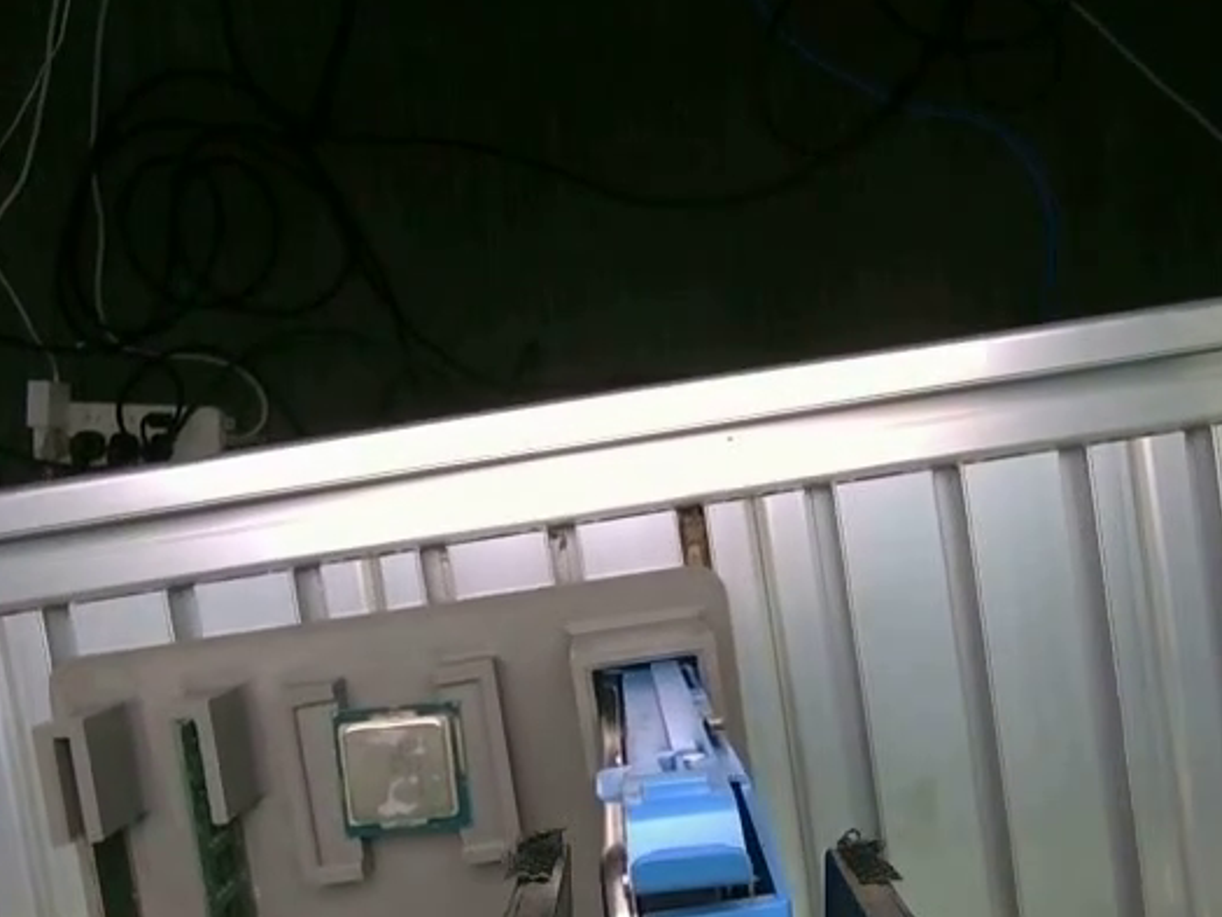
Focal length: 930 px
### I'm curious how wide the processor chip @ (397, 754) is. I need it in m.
0.035m

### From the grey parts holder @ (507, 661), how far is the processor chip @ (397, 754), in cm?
4.1cm

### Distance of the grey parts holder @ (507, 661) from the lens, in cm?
27.6cm

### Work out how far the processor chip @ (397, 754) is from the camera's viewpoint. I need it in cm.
26.5cm

